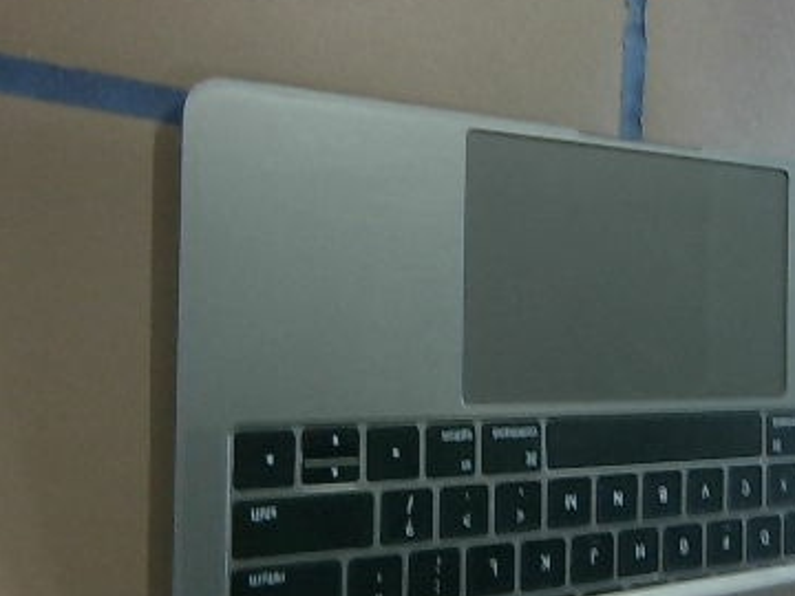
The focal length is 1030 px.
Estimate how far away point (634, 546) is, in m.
0.347
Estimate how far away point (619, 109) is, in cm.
35.5
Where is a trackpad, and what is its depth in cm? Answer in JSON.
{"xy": [628, 265], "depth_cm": 34.8}
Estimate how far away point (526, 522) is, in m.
0.326
